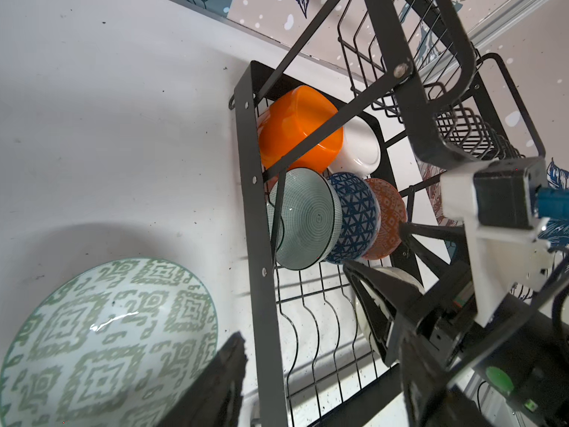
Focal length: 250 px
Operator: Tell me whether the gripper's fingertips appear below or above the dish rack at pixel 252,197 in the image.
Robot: below
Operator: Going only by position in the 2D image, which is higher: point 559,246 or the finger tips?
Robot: point 559,246
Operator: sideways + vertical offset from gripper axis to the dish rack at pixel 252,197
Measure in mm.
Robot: left by 72 millimeters, down by 36 millimeters
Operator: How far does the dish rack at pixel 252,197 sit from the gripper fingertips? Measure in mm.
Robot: roughly 207 millimeters
